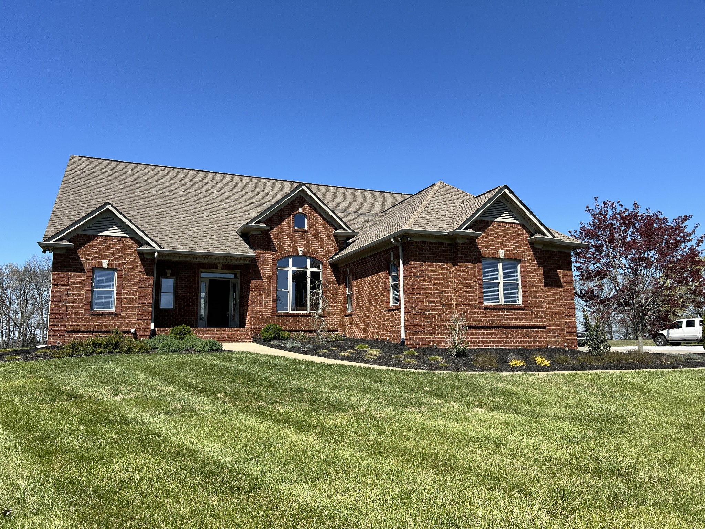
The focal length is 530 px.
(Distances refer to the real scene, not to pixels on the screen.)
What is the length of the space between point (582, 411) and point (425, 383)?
334 cm

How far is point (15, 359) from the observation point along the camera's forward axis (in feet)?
51.3

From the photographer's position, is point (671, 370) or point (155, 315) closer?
point (671, 370)

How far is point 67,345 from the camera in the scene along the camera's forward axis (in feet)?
55.7

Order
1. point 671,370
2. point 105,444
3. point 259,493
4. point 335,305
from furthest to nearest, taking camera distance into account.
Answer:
point 335,305, point 671,370, point 105,444, point 259,493

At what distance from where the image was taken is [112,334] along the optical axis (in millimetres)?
19406

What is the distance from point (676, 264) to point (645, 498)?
20.8 m

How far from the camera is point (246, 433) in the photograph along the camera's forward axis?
7098 mm

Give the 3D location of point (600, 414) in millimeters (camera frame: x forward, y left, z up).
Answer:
(8648, -4045, -2454)

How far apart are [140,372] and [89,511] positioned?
8291 millimetres

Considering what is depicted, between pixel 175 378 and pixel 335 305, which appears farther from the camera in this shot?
pixel 335 305

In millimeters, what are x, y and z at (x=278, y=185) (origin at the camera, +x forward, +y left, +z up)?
(28938, 4054, 4299)

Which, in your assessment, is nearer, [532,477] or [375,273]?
[532,477]

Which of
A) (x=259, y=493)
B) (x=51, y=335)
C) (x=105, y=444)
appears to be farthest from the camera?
(x=51, y=335)

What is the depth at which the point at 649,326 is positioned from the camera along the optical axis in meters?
25.0

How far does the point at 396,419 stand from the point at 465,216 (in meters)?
12.5

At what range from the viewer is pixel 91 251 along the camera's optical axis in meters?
20.1

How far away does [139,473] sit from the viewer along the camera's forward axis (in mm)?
5363

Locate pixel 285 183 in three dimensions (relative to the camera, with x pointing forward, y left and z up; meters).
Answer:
(29.34, 3.69, 4.49)

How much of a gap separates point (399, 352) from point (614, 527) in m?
12.8

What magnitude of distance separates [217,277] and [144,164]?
8.30 m

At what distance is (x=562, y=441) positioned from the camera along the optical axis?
699cm

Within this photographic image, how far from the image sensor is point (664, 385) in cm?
1151
